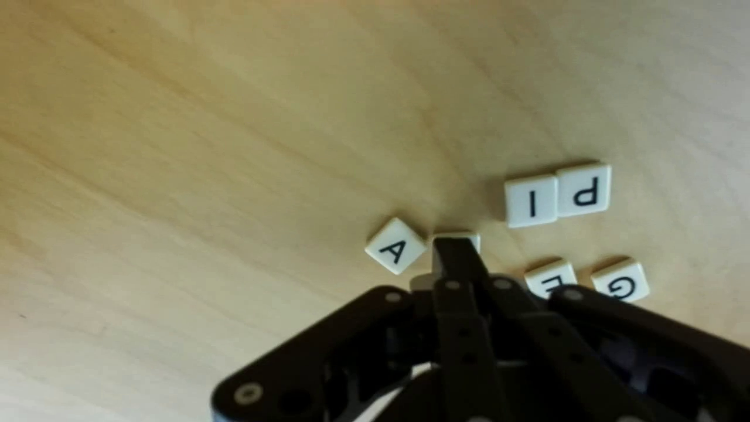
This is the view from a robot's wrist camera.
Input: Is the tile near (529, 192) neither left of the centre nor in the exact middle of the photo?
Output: Yes
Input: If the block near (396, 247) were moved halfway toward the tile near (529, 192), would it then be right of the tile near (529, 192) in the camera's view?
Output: No
